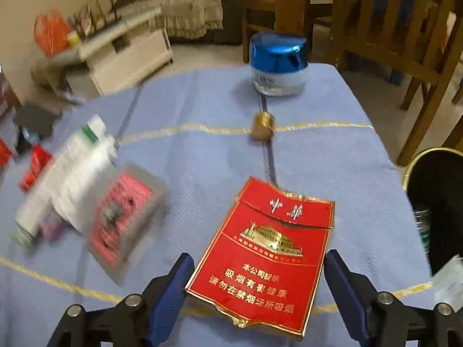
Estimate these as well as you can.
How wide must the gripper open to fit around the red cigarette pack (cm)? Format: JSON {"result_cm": 5.6}
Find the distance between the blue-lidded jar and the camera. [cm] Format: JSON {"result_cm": 19.0}
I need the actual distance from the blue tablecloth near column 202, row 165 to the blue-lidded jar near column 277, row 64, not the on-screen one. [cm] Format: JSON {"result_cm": 12.3}
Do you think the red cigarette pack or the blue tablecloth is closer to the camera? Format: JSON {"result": "red cigarette pack"}
